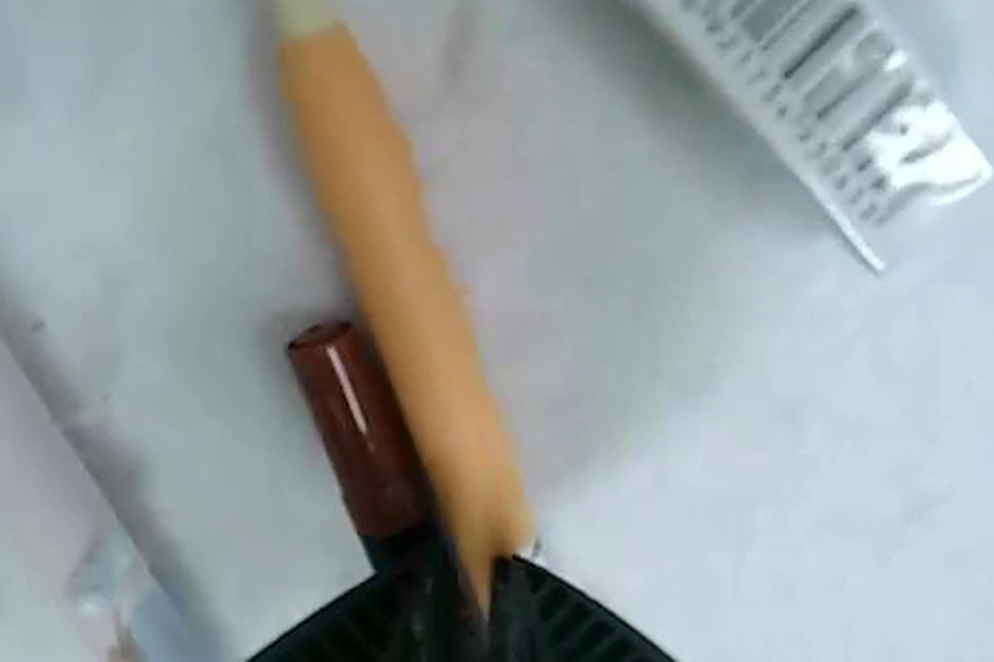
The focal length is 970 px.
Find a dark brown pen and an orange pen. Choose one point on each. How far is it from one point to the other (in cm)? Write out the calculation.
Dark brown pen: pixel (358, 426), depth ≈ 12.7 cm
Orange pen: pixel (396, 254), depth ≈ 12.0 cm
Gap across the image ≈ 2.2 cm
Depth gap = 12.7 - 12.0 = 0.7 cm
Straight-line distance = sqrt(gap across the image^2 + depth gap^2) = sqrt(2.2^2 + 0.7^2) = 2.3 cm
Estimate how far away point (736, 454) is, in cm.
14.4
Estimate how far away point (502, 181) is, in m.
0.125
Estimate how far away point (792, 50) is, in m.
0.105
